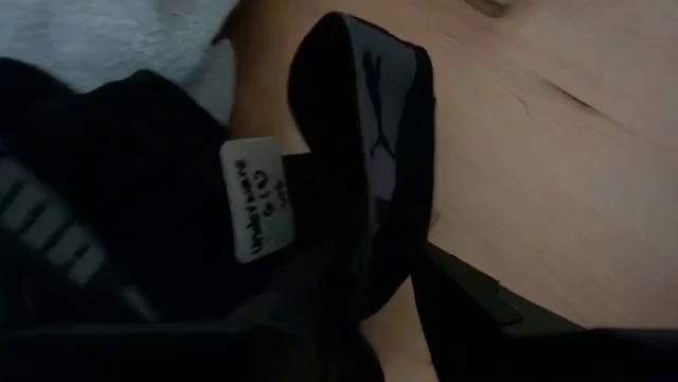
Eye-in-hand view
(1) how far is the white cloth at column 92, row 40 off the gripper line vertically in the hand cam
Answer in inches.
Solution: 2.5 inches up.
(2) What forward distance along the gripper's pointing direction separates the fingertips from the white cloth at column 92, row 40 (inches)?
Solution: About 1.9 inches.
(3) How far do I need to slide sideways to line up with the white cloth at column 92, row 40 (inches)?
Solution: 4.2 inches to the left.
